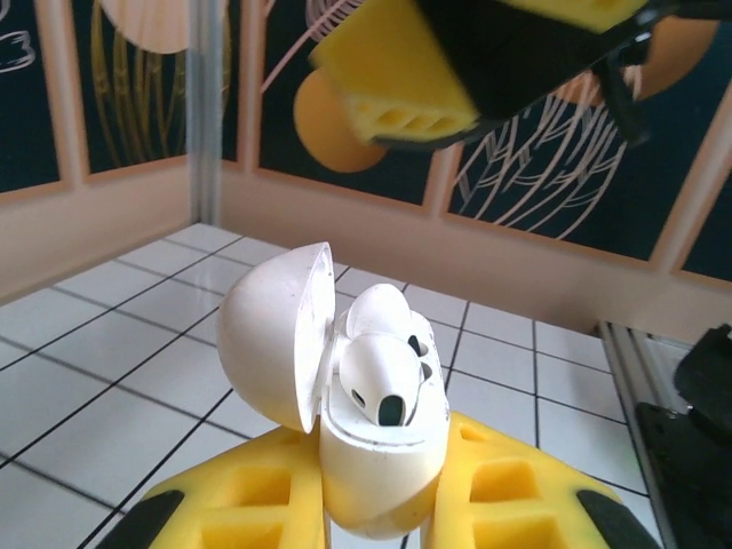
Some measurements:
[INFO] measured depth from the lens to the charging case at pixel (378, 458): 6 centimetres
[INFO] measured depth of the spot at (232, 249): 74 centimetres
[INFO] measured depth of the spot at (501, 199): 71 centimetres
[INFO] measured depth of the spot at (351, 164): 76 centimetres
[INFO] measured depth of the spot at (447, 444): 7 centimetres
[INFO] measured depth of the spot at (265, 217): 85 centimetres
